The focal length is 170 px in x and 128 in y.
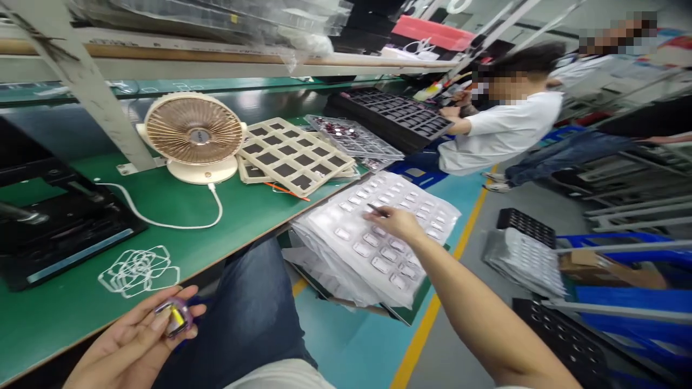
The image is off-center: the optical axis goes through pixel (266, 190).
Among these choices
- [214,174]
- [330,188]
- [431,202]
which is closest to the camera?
[214,174]

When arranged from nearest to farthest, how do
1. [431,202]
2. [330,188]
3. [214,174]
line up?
[214,174], [330,188], [431,202]

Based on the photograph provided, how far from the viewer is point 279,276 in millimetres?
454

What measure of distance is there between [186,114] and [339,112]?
65.5 centimetres

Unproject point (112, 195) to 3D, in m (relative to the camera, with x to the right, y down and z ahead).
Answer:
(-0.278, 0.013, 0.310)

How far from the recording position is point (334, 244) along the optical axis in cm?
44.2

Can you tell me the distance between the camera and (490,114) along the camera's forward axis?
785mm

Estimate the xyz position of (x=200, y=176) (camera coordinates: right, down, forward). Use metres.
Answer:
(-0.144, -0.041, 0.377)

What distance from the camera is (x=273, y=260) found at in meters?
0.47

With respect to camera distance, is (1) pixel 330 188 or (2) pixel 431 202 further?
(2) pixel 431 202

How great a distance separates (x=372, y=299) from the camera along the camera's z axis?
455 millimetres

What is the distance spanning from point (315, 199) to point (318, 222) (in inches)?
4.25

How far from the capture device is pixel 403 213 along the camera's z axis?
40.4cm

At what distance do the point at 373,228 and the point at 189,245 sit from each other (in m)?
0.48

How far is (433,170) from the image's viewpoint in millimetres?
1292

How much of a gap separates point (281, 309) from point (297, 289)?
62.8 centimetres

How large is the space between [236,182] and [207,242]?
0.18 meters

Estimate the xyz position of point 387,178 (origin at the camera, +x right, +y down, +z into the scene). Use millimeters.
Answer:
(474, -64, 665)

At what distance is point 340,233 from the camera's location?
18.32 inches

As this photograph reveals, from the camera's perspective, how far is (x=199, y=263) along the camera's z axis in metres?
0.28

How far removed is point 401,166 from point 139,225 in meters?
1.69

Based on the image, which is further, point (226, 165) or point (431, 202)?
point (431, 202)

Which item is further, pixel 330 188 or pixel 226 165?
pixel 330 188
